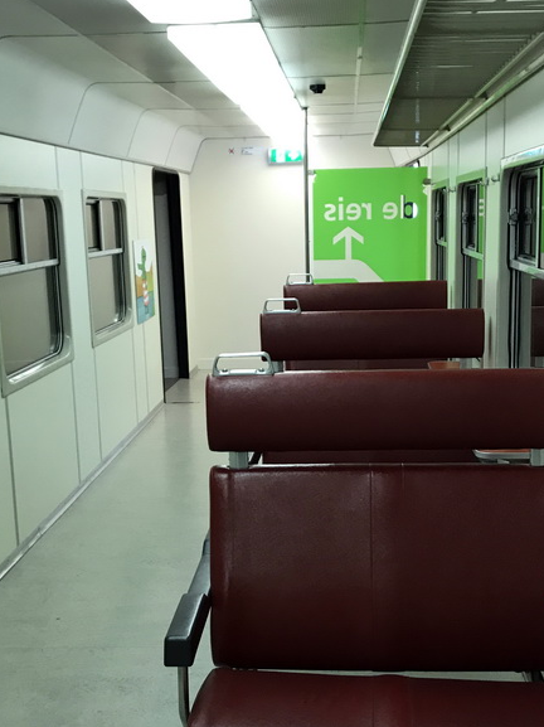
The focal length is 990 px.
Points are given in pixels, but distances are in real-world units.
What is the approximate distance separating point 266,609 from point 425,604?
0.47 m

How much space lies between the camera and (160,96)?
7.48 meters

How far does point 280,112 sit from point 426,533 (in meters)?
5.77

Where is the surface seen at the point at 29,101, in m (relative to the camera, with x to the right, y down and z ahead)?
(-1.31, -1.41, 5.47)

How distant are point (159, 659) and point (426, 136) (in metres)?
5.22

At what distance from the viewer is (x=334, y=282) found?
675 cm

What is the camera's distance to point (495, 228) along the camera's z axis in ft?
16.5

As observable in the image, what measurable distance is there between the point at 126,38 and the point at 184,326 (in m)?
6.31

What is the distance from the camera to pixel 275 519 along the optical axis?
293cm

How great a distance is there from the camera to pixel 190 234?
11.5 metres

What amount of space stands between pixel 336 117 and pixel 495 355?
4.86 metres

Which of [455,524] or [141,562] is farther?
[141,562]

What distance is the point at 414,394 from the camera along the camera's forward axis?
281cm

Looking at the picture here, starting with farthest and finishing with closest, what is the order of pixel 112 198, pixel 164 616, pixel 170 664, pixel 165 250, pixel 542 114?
pixel 165 250, pixel 112 198, pixel 164 616, pixel 542 114, pixel 170 664

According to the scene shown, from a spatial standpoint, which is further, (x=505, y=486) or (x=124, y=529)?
(x=124, y=529)

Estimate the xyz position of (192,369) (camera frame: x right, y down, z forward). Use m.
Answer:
(-0.94, 0.08, 11.62)

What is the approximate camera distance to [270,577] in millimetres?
2913

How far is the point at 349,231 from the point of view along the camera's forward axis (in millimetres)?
7261

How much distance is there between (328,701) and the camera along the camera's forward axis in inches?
103

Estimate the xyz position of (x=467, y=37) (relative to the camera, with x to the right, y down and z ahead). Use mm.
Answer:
(646, -1071, 3340)

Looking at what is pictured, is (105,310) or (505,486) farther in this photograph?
(105,310)

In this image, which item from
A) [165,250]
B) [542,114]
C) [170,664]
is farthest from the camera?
[165,250]

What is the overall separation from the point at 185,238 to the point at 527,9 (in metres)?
8.52
